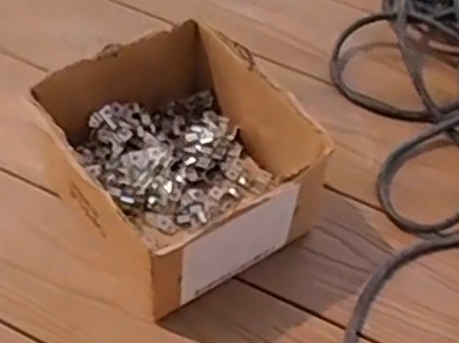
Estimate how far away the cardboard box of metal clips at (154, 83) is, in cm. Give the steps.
Endpoints: (105, 46), (238, 274)
Real size: about 24.8 cm
Size in pixels = sqrt((238 - 105)^2 + (274 - 46)^2) = 264 px
Focal length: about 740 px
Depth = focal length * real size / size in pixels = 740 * 24.8 / 264 = 69.5 cm
